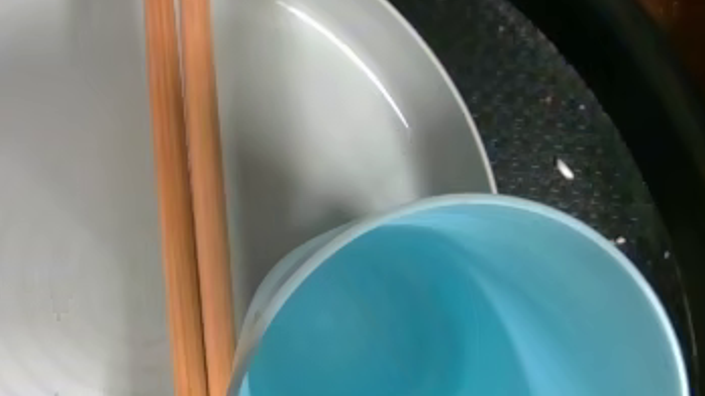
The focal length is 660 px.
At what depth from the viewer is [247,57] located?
0.18 metres

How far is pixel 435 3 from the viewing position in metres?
0.19

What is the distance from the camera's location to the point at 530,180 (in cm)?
19.7

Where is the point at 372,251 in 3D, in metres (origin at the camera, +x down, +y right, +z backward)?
(0.015, 0.005, -0.178)

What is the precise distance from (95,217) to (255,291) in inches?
1.85

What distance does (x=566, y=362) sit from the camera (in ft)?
0.43

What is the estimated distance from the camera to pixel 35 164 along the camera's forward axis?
171mm

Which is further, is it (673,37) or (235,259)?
(673,37)

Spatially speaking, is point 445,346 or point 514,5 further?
point 514,5

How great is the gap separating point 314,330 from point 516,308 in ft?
0.20

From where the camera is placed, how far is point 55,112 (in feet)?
0.56

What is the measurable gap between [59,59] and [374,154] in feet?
0.29

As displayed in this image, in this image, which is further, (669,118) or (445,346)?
(669,118)

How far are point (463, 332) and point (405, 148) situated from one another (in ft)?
0.17

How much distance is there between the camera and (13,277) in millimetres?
169

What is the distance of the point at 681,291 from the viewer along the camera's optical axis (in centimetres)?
20.4

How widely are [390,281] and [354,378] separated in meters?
0.03

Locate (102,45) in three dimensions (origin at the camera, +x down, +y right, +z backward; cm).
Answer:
(-4.0, -6.6, -17.3)

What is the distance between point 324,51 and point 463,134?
43 mm

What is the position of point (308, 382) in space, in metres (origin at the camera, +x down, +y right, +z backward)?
(0.051, -0.012, -0.179)

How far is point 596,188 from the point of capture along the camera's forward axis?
0.20 m
